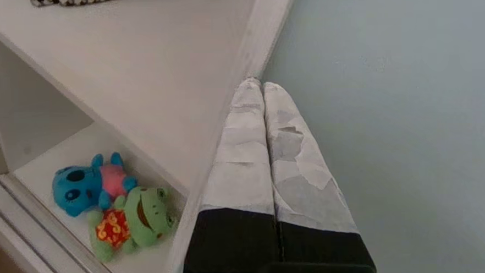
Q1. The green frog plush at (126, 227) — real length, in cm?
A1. 17.7

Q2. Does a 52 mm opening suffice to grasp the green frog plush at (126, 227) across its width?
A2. no

